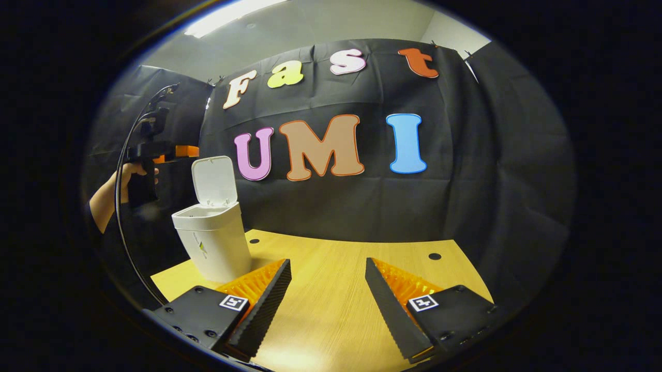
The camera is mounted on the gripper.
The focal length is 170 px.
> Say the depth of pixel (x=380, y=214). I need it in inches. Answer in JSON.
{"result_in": 28}
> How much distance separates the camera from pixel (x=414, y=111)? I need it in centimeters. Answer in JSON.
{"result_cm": 54}
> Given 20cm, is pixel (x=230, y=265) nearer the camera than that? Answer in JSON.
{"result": false}
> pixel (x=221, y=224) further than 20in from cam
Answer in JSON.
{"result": false}
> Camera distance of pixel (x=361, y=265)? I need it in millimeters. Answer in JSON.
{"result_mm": 562}
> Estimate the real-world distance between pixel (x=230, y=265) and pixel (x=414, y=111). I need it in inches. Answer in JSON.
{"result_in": 36}
